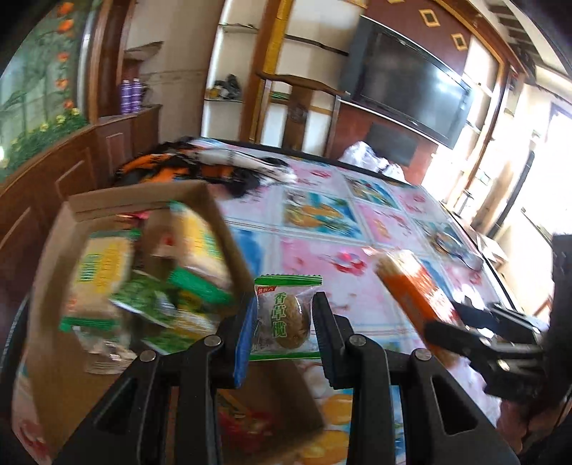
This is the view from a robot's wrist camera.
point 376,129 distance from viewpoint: 1426 millimetres
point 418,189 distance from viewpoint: 574 millimetres
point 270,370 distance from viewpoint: 151 millimetres
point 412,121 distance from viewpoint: 1279 millimetres
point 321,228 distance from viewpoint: 323 millimetres
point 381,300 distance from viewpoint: 237 millimetres
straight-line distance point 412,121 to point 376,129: 309 millimetres
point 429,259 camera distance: 330 millimetres
